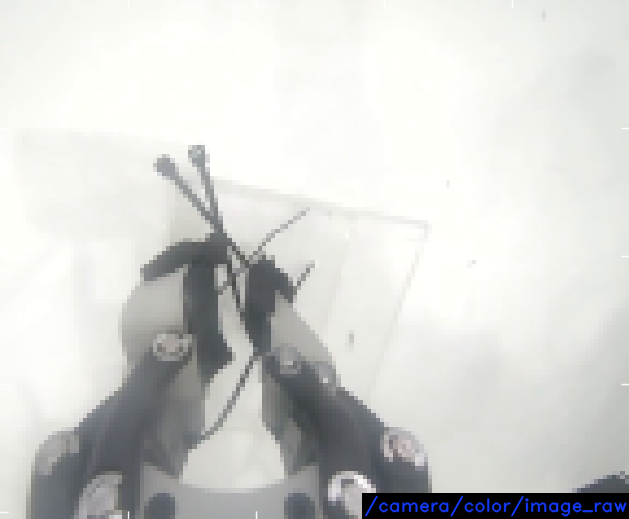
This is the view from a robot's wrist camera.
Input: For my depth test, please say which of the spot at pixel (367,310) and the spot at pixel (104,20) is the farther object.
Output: the spot at pixel (367,310)
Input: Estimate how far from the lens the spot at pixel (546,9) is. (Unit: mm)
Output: around 180 mm
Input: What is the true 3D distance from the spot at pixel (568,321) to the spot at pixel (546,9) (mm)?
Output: around 173 mm
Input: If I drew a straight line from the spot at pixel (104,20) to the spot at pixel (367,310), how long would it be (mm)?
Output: around 171 mm
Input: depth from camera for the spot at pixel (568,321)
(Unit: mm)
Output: around 246 mm
